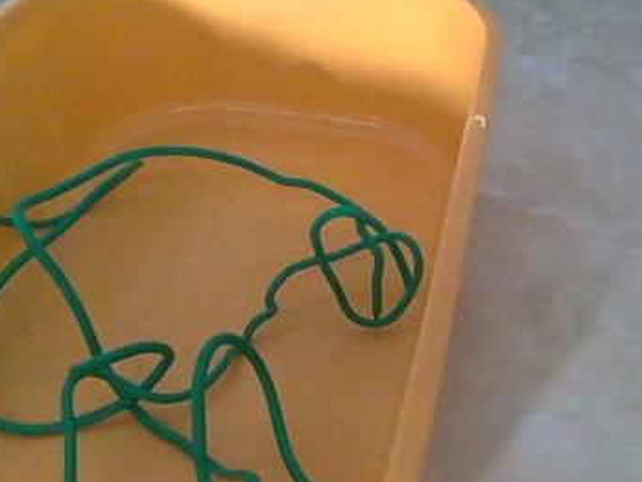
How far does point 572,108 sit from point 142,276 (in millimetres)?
191

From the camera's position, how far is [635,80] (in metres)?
0.32

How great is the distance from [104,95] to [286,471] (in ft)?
0.56

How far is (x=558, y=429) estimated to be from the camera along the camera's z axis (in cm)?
19.4

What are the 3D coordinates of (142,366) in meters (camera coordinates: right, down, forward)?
(-0.051, 0.037, 0.218)

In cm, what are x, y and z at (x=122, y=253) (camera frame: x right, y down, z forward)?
(-6.5, 0.5, 25.2)

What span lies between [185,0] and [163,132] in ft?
0.17

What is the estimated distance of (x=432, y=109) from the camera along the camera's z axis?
0.28 metres

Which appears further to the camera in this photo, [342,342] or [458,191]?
[342,342]

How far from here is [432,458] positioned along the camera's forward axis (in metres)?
0.19

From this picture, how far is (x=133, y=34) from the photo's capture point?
0.946ft

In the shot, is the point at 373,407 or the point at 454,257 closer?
the point at 454,257

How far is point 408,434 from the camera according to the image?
0.12 metres

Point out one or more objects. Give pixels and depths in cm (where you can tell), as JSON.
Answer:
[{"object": "orange tray", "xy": [438, 318], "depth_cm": 14.2}, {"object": "green cable", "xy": [198, 373]}]

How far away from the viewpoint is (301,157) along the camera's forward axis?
0.943 ft

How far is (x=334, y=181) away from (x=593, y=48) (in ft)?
0.53

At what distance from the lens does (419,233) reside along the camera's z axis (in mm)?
252
